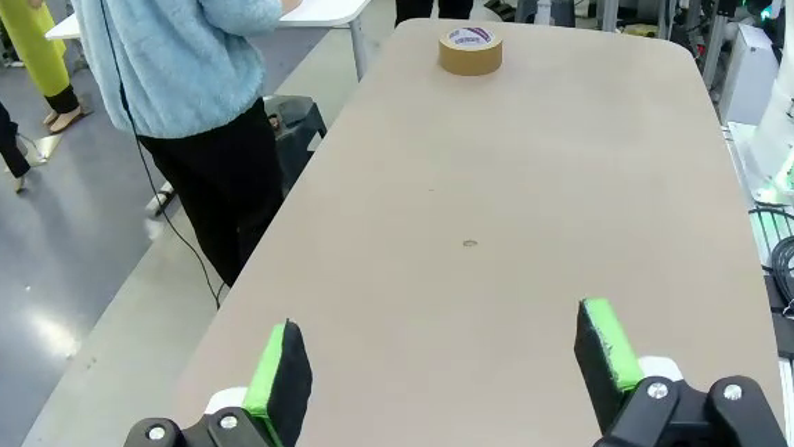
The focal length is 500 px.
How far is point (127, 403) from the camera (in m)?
1.297
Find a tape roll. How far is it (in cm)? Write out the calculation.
Position in the image: (472, 47)
Edge pixels: (440, 51), (502, 51)
Apparent size = 502 - 440 = 62 px
True size ≈ 10.5 cm
Distance = focal length * true size / apparent size = 500 * 10.5 / 62 = 84.7 cm
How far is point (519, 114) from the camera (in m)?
0.727
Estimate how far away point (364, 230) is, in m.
0.579
